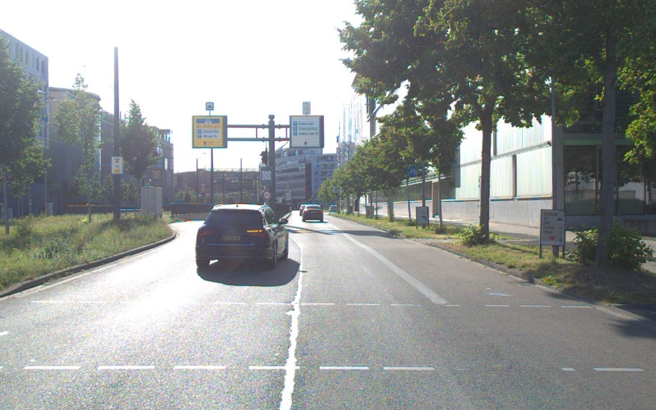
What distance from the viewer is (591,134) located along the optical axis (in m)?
34.8

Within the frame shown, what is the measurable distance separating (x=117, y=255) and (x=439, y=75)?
10114 millimetres

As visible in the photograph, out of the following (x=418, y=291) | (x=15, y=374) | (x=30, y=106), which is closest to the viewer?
(x=15, y=374)

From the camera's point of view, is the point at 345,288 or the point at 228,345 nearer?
the point at 228,345

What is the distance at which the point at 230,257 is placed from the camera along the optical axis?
647 inches

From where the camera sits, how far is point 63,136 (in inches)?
1378

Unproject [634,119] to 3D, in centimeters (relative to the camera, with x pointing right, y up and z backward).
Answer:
(1232, 329, -3039)

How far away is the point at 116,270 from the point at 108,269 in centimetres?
62

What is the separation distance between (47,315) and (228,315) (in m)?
2.46

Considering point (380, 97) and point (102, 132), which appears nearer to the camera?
point (380, 97)

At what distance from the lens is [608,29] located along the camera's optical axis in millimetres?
14674

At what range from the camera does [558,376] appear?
23.6 feet

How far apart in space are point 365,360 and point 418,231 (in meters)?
30.1

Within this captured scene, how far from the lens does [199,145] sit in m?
56.2

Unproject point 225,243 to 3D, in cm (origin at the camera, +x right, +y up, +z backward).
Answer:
(-220, -80, -1649)

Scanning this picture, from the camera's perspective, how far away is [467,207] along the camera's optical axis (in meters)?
52.4

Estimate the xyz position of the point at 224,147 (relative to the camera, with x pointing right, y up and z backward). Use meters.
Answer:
(-7.53, 3.99, -55.89)

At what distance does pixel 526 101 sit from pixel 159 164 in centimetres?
2774

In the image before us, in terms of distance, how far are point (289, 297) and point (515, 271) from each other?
255 inches

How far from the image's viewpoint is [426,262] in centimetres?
2040

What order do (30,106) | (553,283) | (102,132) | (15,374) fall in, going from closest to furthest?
(15,374) < (553,283) < (30,106) < (102,132)

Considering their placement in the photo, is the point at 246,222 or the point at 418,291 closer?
the point at 418,291

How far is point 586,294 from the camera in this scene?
529 inches
